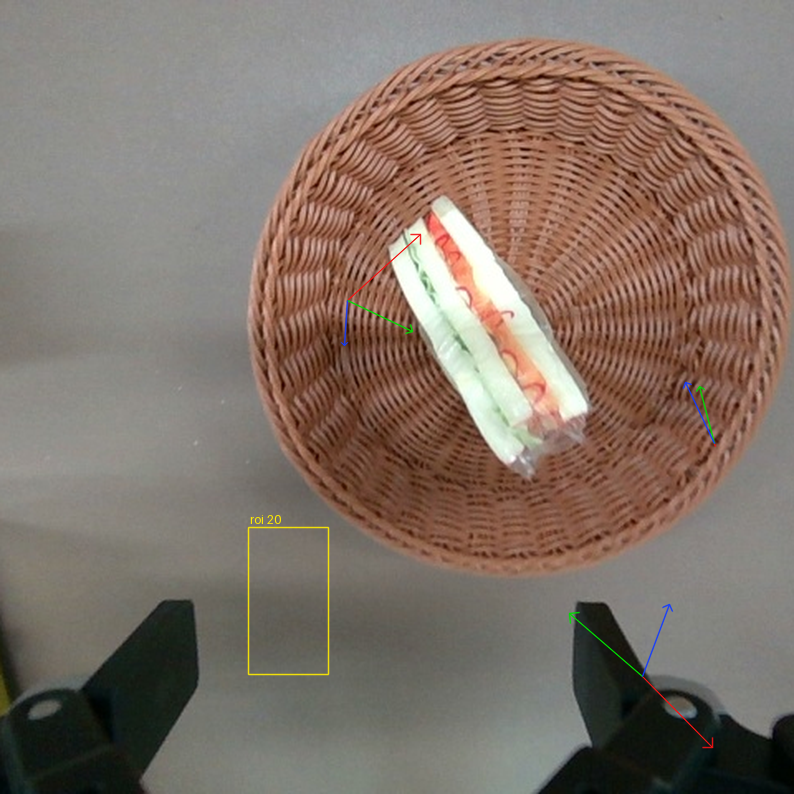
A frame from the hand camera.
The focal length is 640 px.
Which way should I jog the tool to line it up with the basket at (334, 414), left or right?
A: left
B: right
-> A: left
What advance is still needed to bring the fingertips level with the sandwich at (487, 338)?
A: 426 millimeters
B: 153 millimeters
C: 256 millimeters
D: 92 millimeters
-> B: 153 millimeters
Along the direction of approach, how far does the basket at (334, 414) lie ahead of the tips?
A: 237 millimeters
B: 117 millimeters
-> A: 237 millimeters
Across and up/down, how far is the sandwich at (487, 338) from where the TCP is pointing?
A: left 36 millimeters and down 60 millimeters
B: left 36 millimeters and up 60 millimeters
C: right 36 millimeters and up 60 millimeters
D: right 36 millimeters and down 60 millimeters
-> C: right 36 millimeters and up 60 millimeters
